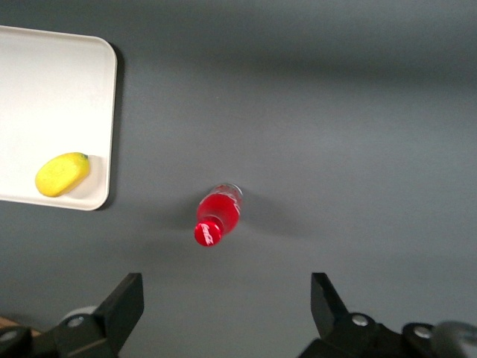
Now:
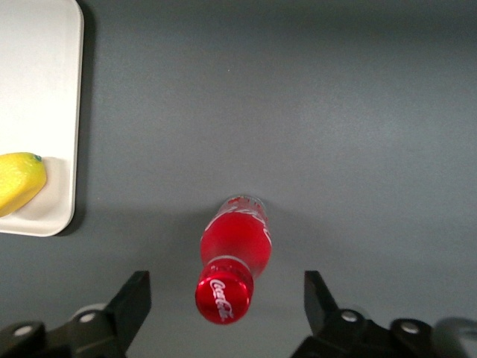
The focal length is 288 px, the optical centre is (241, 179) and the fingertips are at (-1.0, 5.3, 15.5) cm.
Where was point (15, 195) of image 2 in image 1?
[72, 181]
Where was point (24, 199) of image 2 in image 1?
[75, 184]
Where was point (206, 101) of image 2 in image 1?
[202, 118]
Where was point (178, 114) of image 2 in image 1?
[182, 127]
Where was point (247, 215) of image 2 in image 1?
[225, 196]
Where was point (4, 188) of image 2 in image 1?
[66, 176]
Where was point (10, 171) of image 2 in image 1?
[70, 165]
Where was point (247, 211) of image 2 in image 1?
[225, 193]
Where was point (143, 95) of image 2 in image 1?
[157, 113]
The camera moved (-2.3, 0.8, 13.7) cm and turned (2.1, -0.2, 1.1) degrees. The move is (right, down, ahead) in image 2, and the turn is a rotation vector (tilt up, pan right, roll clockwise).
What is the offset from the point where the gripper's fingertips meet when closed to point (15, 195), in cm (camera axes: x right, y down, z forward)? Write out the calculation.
Same point in image 1: (72, 181)
Lens distortion: small
With the camera's turn undone = (72, 181) rotated by (-2.1, 0.2, -1.1) degrees = (73, 195)
Shift in x = 73 - 15 = 58 px
Pixels from centre = 73 - 241 = -168 px
Depth = (focal length * move right - pixels from centre * move ahead) / shift = (288 * (-2.3) - (-168) * 13.7) / 58 = (-662.4 - (-2301.6)) / 58 = 1639.2 / 58 = 28.3 cm
Right of the camera: about -22.6 cm
Down from the camera: about 1.6 cm
From the fingertips = (right, down, depth) - fingertips = (-22.6, 1.6, 28.3) - (-1.0, 5.3, 15.5) = (-21.6, -3.7, 12.8) cm
Between the fingers? no
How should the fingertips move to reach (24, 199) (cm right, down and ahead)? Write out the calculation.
Same point in image 1: (75, 184)
Lens distortion: small
With the camera's turn undone = (75, 184) rotated by (-2.1, 0.2, -1.1) degrees = (76, 198)
Shift in x = 76 - 24 = 52 px
Pixels from centre = 76 - 241 = -165 px
Depth = (focal length * move right - pixels from centre * move ahead) / shift = (288 * (-2.3) - (-165) * 13.7) / 52 = (-662.4 - (-2260.5)) / 52 = 1598.1 / 52 = 30.7 cm
Right of the camera: about -23.4 cm
Down from the camera: about 2.2 cm
From the fingertips = (right, down, depth) - fingertips = (-23.4, 2.2, 30.7) - (-1.0, 5.3, 15.5) = (-22.4, -3.1, 15.2) cm
Between the fingers? no
